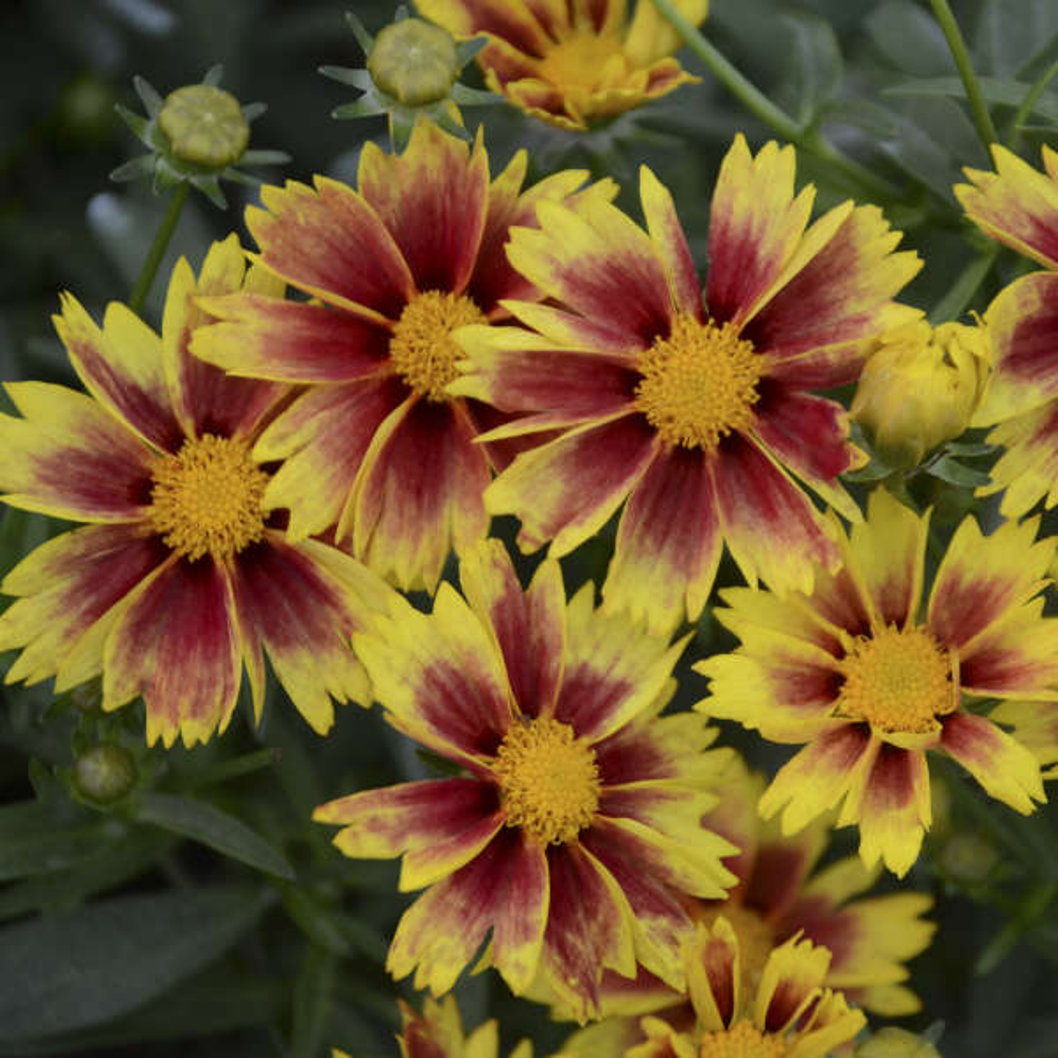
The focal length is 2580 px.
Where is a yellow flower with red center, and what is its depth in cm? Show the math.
Location: (690, 379)
Edges: (556, 556), (806, 189)
Size in the image = √((806 - 556)² + (556 - 189)²) = 444 px
Actual size ≈ 5.1 cm
Depth = focal length × actual size / size in the image = 2580 × 5.1 / 444 = 29.6 cm
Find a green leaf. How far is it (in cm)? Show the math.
Location: (212, 831)
Edges: (141, 799), (293, 870)
Size in the image = √((293 - 141)² + (870 - 799)²) = 168 px
Actual size ≈ 2.0 cm
Depth = focal length × actual size / size in the image = 2580 × 2.0 / 168 = 30.7 cm
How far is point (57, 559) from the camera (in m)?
0.303
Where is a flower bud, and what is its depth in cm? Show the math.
Location: (921, 388)
Edges: (875, 448), (972, 327)
Size in the image = √((972 - 875)² + (448 - 327)²) = 155 px
Actual size ≈ 1.7 cm
Depth = focal length × actual size / size in the image = 2580 × 1.7 / 155 = 28.3 cm
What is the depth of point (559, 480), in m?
0.294
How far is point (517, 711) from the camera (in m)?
0.309
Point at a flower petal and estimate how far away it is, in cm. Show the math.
Location: (198, 376)
Edges: (210, 247), (219, 436)
Size in the image = √((219 - 210)² + (436 - 247)²) = 189 px
Actual size ≈ 2.2 cm
Depth = focal length × actual size / size in the image = 2580 × 2.2 / 189 = 30.0 cm
